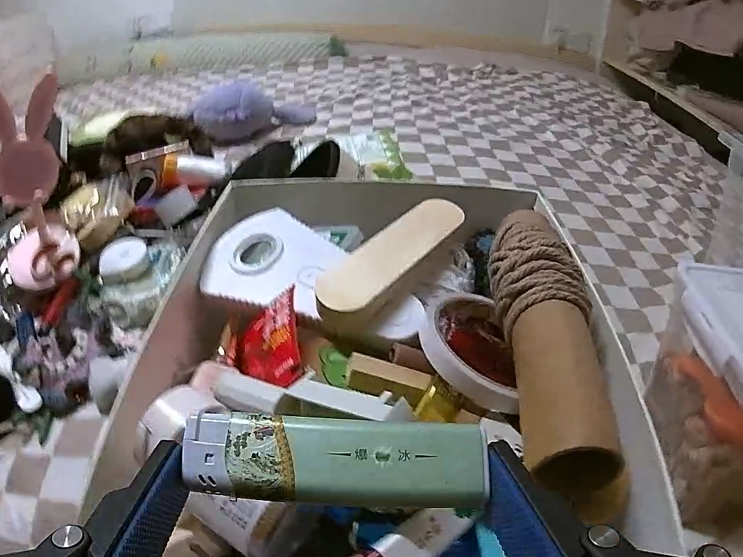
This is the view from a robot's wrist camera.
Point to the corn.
I can't find the corn in this picture.
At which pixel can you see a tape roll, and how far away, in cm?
column 465, row 351, 22 cm
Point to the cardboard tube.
column 547, row 339
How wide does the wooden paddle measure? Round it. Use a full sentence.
The width of the wooden paddle is 4 cm.
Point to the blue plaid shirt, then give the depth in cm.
The camera can't see the blue plaid shirt from here.
